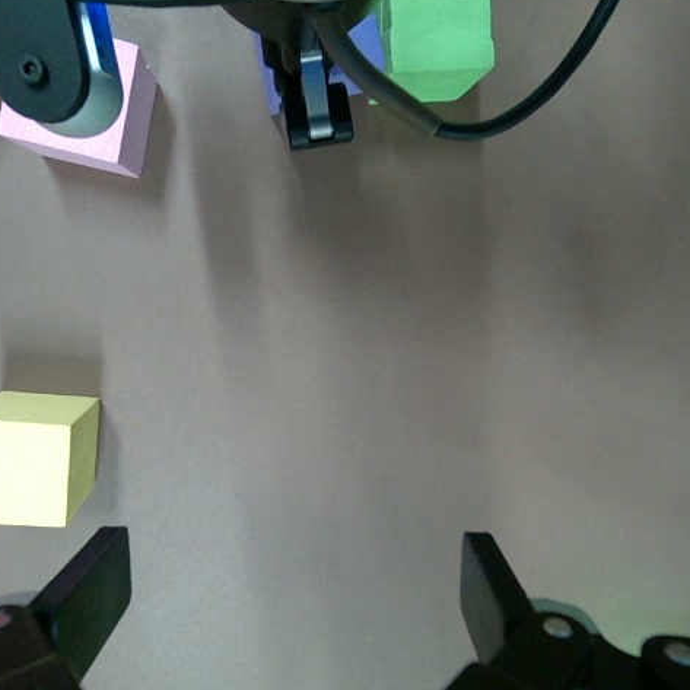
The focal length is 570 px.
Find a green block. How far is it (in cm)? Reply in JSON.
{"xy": [438, 41], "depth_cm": 30.9}
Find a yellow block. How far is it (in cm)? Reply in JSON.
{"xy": [24, 458], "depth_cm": 30.6}
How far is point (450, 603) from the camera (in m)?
0.435
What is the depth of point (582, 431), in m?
0.429
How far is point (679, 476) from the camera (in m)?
0.449
